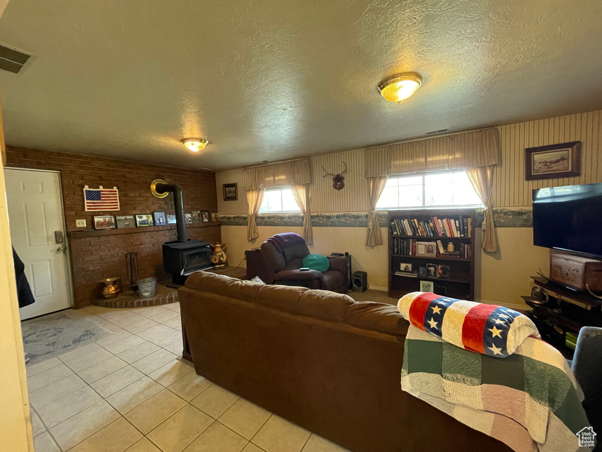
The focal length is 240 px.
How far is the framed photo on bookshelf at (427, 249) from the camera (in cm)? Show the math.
Endpoints: (415, 249), (436, 249)
Physical size ≈ 30.0 cm
Size in pixels = 436 - 415 = 21 px
Distance = focal length × physical size / size in pixels = 240 × 30.0 / 21 = 342.9 cm
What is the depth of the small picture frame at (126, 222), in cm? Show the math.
Endpoints: (116, 222), (135, 221)
Physical size ≈ 32.8 cm
Size in pixels = √((135 - 116)² + (222 - 221)²) = 19 px
Distance = focal length × physical size / size in pixels = 240 × 32.8 / 19 = 414.3 cm
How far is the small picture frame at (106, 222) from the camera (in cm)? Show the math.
Endpoints: (93, 222), (115, 221)
Physical size ≈ 35.7 cm
Size in pixels = √((115 - 93)² + (222 - 221)²) = 22 px
Distance = focal length × physical size / size in pixels = 240 × 35.7 / 22 = 389.5 cm
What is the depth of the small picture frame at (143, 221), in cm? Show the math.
Endpoints: (135, 220), (153, 220)
Physical size ≈ 33.0 cm
Size in pixels = 153 - 135 = 18 px
Distance = focal length × physical size / size in pixels = 240 × 33.0 / 18 = 440.0 cm
